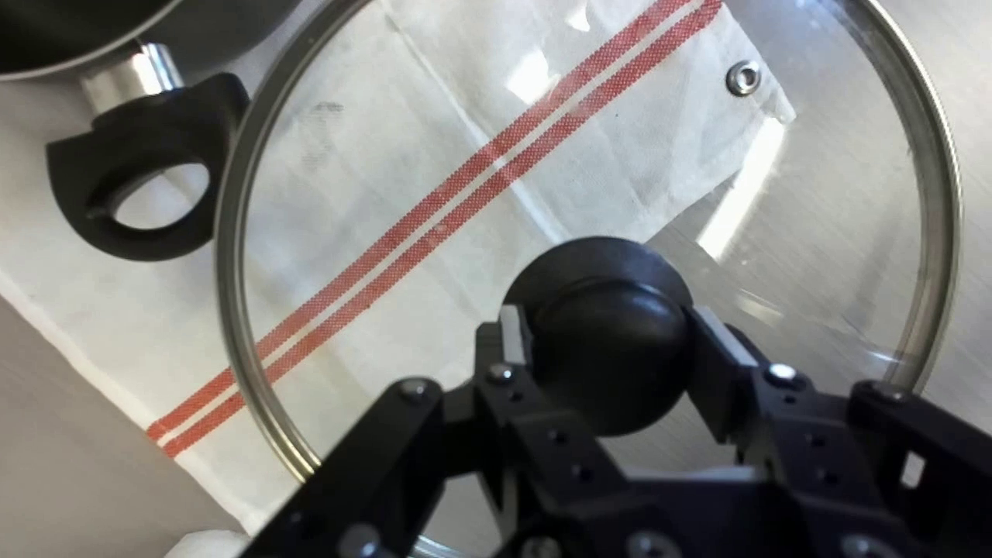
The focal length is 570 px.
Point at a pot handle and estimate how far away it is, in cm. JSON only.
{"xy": [167, 129], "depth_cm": 20.3}
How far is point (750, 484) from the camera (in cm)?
9.7
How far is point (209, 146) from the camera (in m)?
0.202
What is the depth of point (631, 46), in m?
0.284
